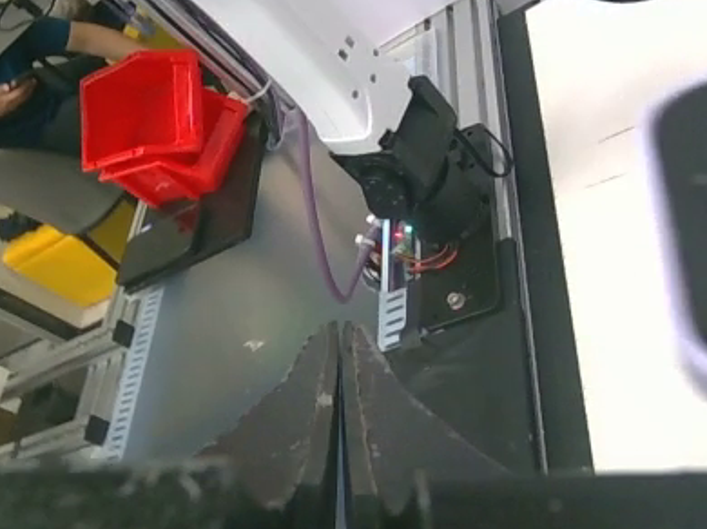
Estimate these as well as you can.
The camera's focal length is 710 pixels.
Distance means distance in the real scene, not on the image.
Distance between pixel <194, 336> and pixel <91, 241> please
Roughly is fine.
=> Roughly 1.73 m
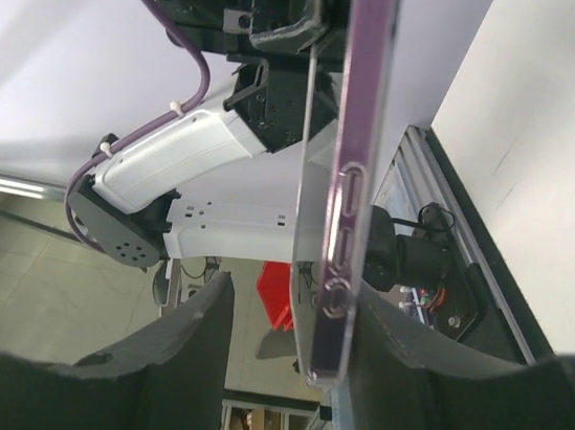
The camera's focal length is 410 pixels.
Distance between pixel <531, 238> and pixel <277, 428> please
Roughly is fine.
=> Roughly 2.56 m
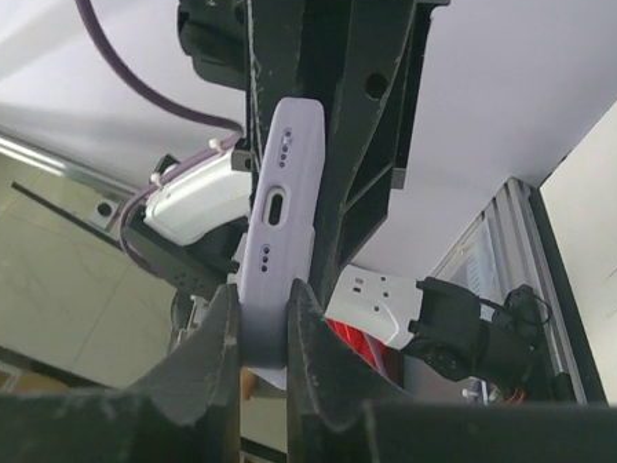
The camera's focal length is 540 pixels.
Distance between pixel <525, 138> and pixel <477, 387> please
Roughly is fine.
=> Roughly 0.35 m
